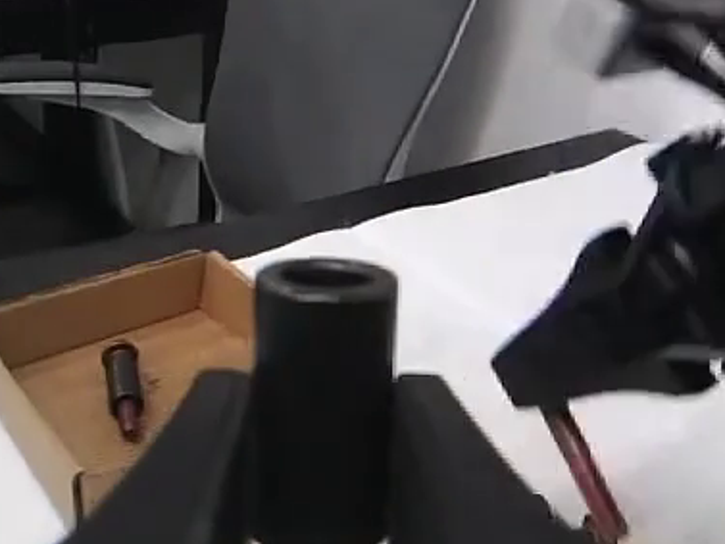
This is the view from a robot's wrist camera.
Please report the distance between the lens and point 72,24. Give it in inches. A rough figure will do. 51
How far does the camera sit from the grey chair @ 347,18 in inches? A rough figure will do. 43
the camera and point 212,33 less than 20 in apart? No
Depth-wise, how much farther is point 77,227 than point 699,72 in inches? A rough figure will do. 74
